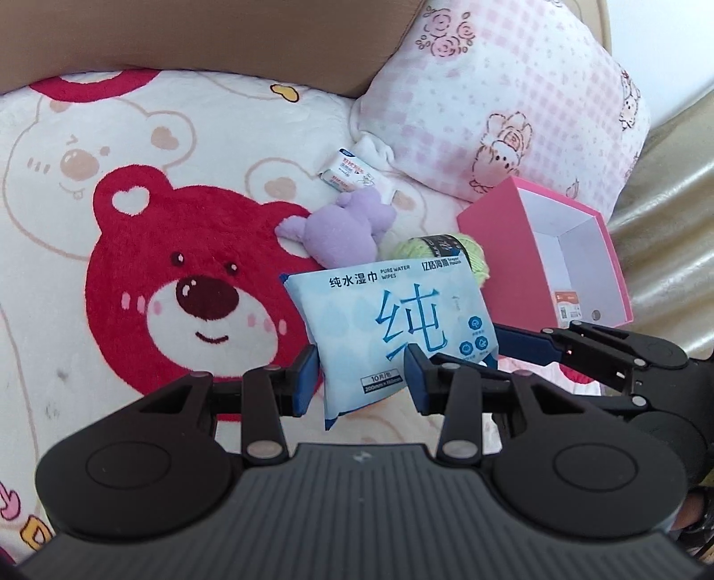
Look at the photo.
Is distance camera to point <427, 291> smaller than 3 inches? Nope
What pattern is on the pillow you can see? Pink checks, roses and cartoon animals
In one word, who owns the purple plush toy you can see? Unknown
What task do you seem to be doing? Picking up a pack of wipes
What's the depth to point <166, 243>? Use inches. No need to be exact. Point <166, 243> sits about 10 inches away.
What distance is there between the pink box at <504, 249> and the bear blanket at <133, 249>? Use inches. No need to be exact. Straight line: 15 inches.
